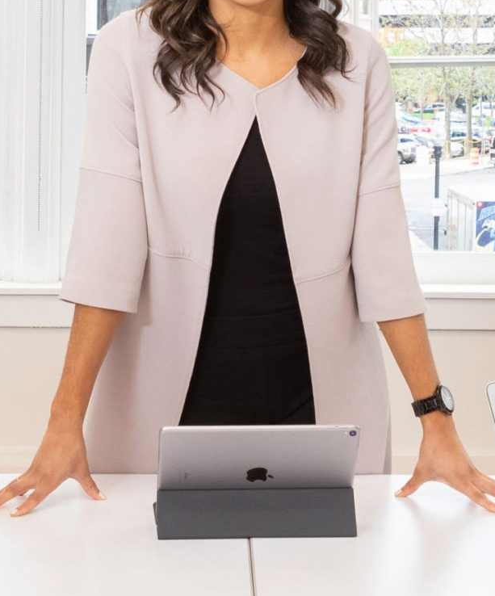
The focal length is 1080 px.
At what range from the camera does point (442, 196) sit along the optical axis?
325 centimetres

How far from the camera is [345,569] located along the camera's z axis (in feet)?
4.24

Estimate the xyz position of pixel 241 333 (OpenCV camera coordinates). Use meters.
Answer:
(-0.01, 0.05, 1.70)

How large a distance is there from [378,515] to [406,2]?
2.06 meters

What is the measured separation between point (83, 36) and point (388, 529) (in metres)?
2.07

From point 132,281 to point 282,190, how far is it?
270mm

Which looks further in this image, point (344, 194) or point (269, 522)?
point (344, 194)

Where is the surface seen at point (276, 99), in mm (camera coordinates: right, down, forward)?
(46, -310, 1673)

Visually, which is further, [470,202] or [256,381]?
[470,202]

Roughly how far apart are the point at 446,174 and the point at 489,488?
185cm

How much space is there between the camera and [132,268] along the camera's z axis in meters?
1.65

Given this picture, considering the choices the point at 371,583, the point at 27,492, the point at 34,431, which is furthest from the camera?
the point at 34,431

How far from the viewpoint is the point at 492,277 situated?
3.22 m

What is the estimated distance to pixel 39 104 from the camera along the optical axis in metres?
3.06

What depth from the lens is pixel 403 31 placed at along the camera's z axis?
318cm

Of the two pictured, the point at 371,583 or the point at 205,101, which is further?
the point at 205,101

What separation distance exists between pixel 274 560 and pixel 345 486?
160 millimetres

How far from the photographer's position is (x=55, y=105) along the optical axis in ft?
10.1

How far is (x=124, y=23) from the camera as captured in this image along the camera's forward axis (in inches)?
66.3

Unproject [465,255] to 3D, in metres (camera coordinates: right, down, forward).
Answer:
(0.65, -0.13, 3.21)

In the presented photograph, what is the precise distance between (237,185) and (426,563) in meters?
0.64

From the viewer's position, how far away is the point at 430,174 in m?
3.26

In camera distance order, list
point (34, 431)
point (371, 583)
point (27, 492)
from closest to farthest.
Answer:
point (371, 583), point (27, 492), point (34, 431)
